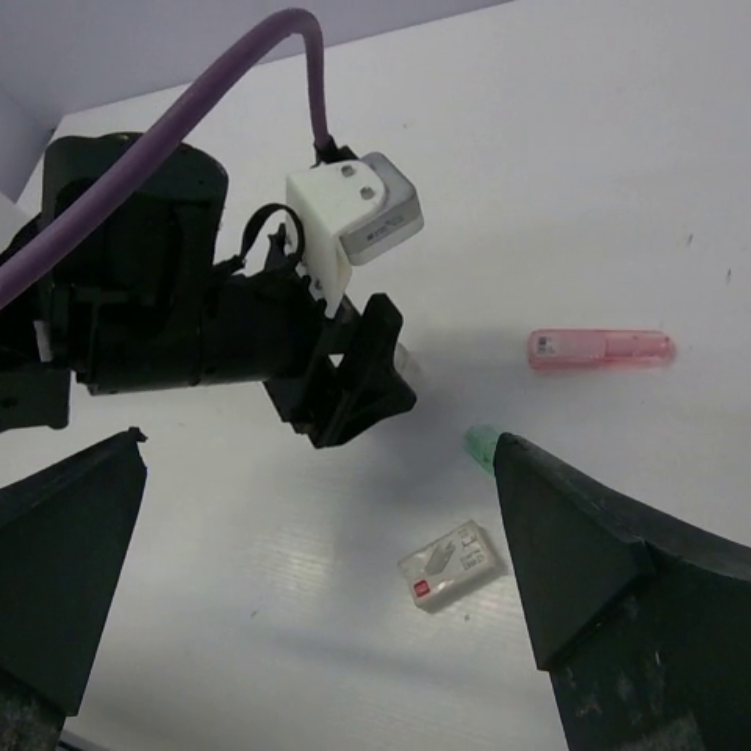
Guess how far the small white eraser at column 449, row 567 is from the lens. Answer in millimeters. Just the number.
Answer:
360
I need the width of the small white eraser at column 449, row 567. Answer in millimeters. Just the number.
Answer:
33
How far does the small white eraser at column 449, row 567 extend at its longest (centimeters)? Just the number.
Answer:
5.4
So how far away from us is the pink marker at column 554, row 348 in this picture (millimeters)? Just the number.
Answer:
393
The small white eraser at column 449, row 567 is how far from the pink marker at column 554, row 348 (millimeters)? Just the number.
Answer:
152
